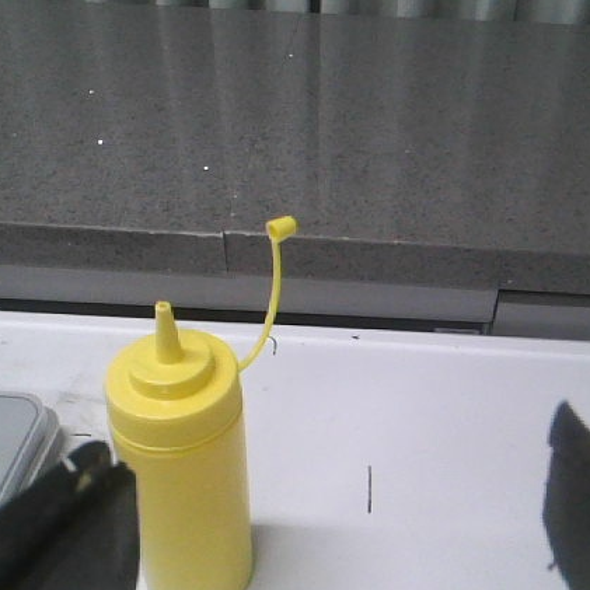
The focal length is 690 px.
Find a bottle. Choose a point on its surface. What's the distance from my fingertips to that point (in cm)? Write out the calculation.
Where the fingertips would meet: pixel (340, 486), depth ~ 11.7 cm
Bottle: pixel (173, 383), depth ~ 29.5 cm
Forward = object depth - fingertip depth = 29.5 - 11.7 = 17.8 cm
Right of the fingertips ~ -6.7 cm
Down from the fingertips ~ 0.5 cm
Distance = sqrt(forward**2 + right**2 + down**2) = sqrt(17.8**2 + (-6.7)**2 + 0.5**2) = 19.0 cm
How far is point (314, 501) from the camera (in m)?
0.46
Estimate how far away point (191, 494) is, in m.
0.32
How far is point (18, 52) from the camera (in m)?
0.86
